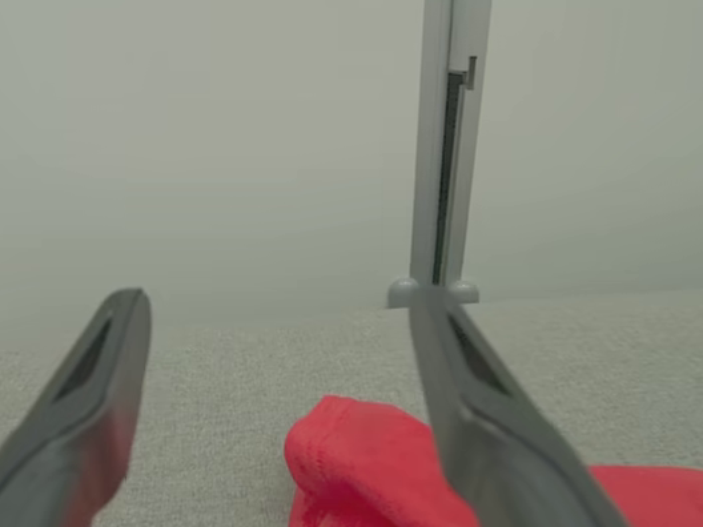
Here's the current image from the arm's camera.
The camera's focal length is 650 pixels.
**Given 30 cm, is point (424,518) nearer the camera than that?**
Yes

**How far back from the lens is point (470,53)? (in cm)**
70.7 cm

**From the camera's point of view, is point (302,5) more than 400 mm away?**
Yes

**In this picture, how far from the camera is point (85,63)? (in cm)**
65.4 cm

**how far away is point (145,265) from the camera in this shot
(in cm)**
75.3 cm

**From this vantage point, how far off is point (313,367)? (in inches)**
15.9 in

